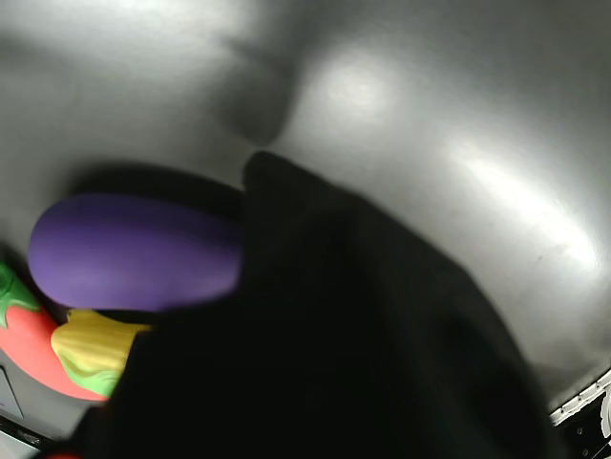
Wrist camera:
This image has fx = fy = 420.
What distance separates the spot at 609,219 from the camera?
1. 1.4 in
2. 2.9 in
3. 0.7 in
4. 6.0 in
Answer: 4
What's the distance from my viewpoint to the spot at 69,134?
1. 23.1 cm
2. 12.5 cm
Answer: 2
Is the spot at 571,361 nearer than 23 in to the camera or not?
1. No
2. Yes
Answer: 2
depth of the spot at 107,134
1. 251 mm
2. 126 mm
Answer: 2
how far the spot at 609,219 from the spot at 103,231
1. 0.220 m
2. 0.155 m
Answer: 1
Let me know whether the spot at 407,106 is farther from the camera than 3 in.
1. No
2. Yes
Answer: 2
